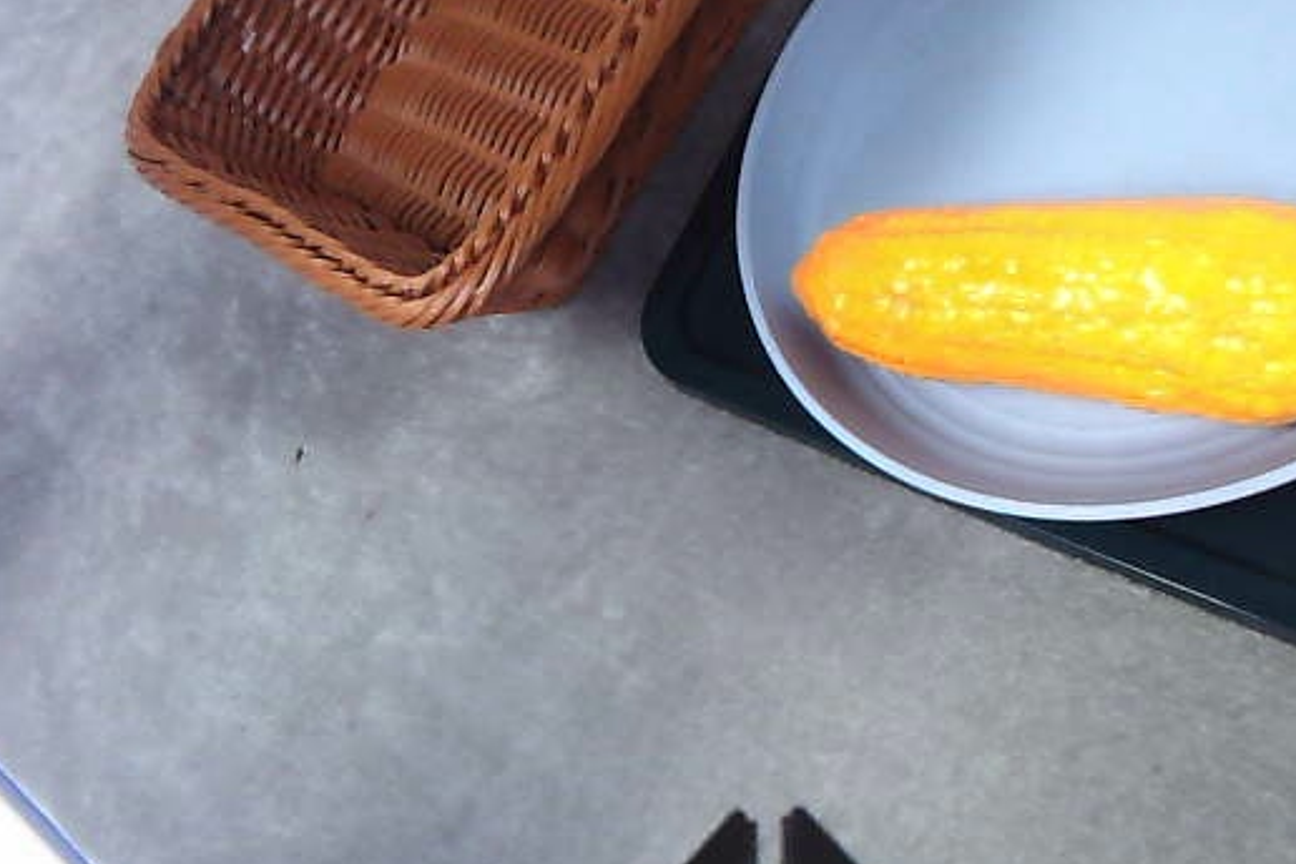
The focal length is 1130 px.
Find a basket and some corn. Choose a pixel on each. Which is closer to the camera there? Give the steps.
Basket: pixel (433, 141), depth ≈ 39.8 cm
Corn: pixel (1226, 310), depth ≈ 23.1 cm
Comparison: 23.1 < 39.8
Closer to the camera: corn
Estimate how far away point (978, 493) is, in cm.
26.2
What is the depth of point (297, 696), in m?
0.361
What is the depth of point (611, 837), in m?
0.301
